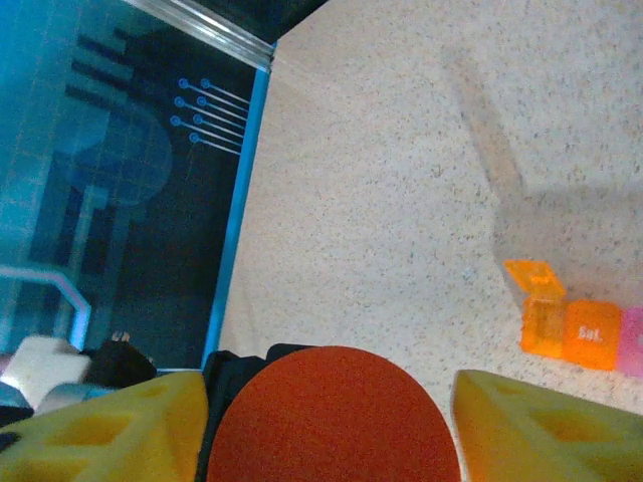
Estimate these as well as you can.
With the gripper as reference, the pink box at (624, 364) sits to the right.
The pink box lies ahead of the gripper tips, along the gripper axis, by 99 mm.
